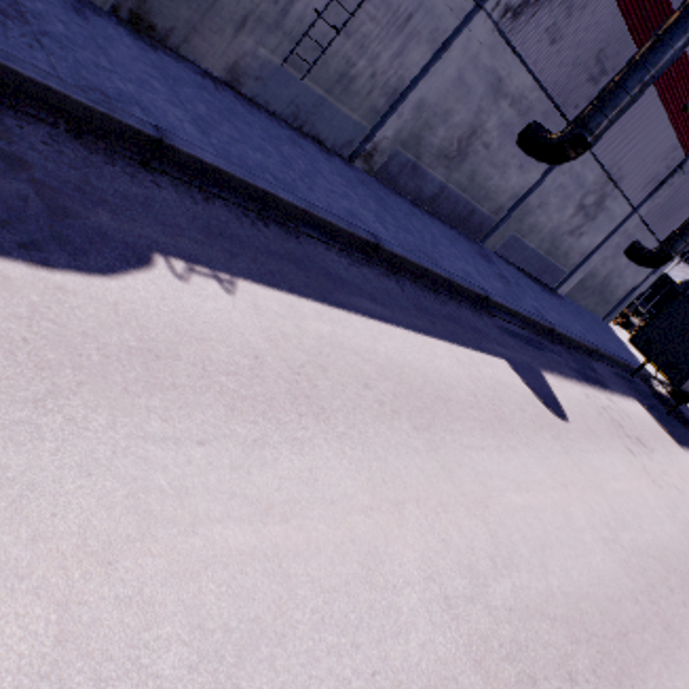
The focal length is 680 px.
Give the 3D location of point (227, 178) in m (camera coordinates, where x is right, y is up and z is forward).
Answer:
(-1.63, 2.39, 9.91)

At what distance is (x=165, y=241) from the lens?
7.42m

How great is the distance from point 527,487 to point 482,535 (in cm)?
230

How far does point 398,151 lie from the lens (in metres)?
18.3

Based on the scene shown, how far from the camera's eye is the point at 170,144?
356 inches

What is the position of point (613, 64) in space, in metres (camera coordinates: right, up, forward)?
(8.51, 8.79, 20.24)

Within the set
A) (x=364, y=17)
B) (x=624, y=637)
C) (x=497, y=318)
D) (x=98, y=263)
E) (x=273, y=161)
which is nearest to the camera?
(x=98, y=263)

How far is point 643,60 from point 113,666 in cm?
2019

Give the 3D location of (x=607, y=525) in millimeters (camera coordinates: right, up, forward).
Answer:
(4238, -2890, 10475)

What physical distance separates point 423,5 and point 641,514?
11.9 metres

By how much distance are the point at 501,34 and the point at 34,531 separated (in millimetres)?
16587

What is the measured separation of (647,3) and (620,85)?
2796 mm

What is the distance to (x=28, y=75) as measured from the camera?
7.56m

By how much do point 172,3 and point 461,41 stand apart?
23.4 feet

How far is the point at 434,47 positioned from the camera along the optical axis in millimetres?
16225

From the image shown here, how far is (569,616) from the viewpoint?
720 cm

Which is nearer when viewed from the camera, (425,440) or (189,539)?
(189,539)

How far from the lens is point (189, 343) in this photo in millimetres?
6211

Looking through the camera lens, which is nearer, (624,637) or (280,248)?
(624,637)

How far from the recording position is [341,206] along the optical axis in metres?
13.1

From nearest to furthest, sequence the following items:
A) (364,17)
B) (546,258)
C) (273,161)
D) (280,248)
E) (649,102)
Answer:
(280,248) < (273,161) < (364,17) < (649,102) < (546,258)

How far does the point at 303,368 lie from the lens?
736cm

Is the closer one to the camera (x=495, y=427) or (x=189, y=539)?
(x=189, y=539)
